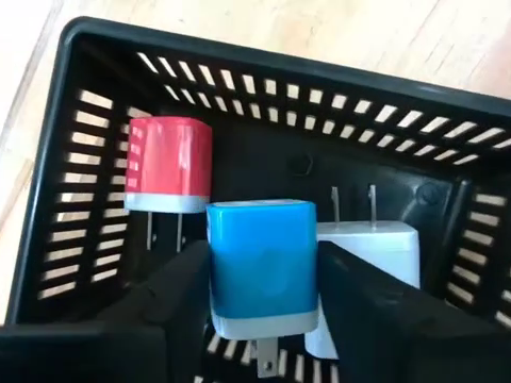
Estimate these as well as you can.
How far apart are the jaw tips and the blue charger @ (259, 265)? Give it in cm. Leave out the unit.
1.8
